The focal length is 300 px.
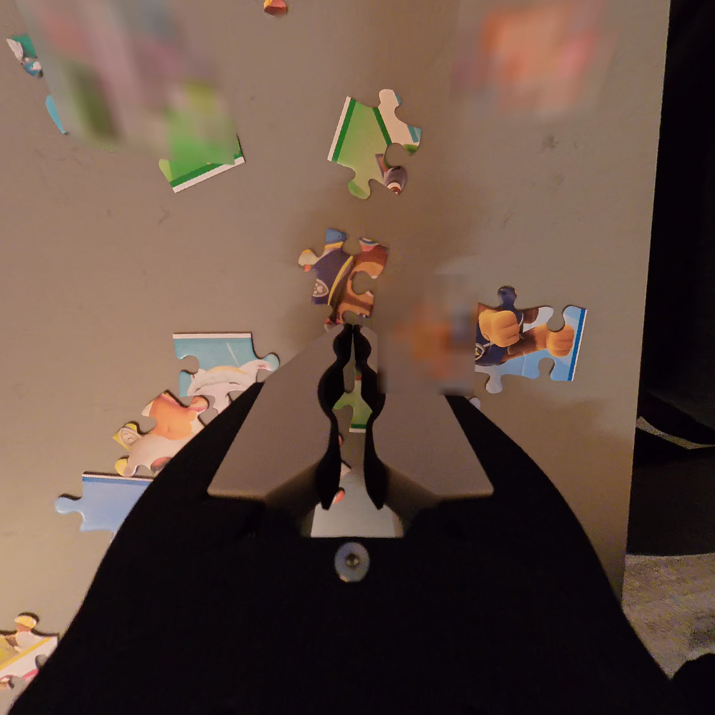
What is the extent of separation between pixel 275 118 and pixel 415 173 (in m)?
0.072

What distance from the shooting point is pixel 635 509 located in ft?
0.797

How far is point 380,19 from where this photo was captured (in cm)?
14.0

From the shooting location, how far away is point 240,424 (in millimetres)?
81

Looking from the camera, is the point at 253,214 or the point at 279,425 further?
the point at 253,214

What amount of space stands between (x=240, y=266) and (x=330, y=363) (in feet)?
0.271

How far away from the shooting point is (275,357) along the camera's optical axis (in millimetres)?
160

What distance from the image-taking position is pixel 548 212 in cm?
16.3

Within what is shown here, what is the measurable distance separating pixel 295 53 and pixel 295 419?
168mm

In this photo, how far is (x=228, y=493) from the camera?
2.54 inches

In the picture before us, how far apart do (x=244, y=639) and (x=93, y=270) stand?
0.561ft

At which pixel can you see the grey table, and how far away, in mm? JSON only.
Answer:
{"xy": [155, 271], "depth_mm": 147}

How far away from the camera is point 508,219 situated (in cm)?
16.1

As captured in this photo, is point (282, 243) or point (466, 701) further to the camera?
point (282, 243)

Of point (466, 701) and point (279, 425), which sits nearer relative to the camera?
point (466, 701)

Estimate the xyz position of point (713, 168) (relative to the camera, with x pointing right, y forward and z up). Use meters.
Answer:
(0.182, 0.153, 0.097)

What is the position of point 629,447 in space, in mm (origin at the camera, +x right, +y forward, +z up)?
(174, 192, -58)

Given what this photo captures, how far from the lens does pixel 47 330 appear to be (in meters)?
0.146
